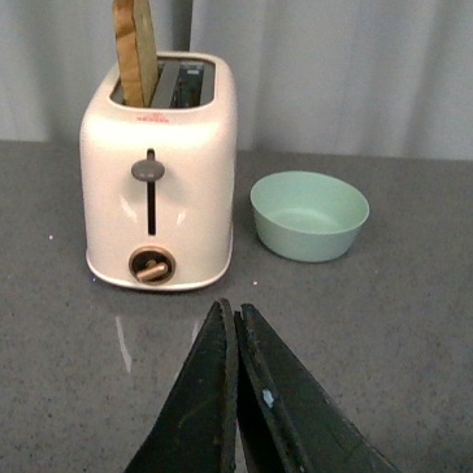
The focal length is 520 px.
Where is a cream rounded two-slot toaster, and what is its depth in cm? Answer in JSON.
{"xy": [159, 161], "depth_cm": 37.5}
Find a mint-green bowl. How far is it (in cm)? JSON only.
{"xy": [311, 216], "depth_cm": 56.8}
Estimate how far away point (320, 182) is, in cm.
56.6
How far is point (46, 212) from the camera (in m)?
0.58
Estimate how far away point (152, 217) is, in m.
0.41
